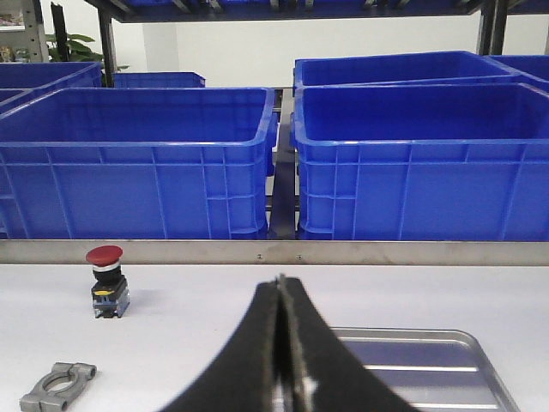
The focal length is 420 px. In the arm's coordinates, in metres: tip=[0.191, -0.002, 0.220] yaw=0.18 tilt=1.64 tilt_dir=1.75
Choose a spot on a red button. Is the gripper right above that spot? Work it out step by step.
Red button: at (104, 255)
Spot straight below the gripper: below the image
Offset right in the image ≈ -0.198 m
Offset up in the image ≈ 0.325 m
Image right, in the arm's axes = (cos(yaw), sin(yaw)) = (cos(0.18), sin(0.18)) = (0.984, 0.179)
Image up, in the arm's axes = (-sin(yaw), cos(yaw)) = (-0.179, 0.984)
Move = offset right × image right + offset up × image up = -0.198 × (0.984, 0.179) + 0.325 × (-0.179, 0.984) = (-0.253, 0.284) m
Target = tip + move = (0.191, -0.002) + (-0.253, 0.284) = (-0.062, 0.282) m
Length of the move = √((-0.253)² + 0.284²) = 0.380 m
Lined up (within 0.02 m)? 0.380 ≥ 0.02, so no
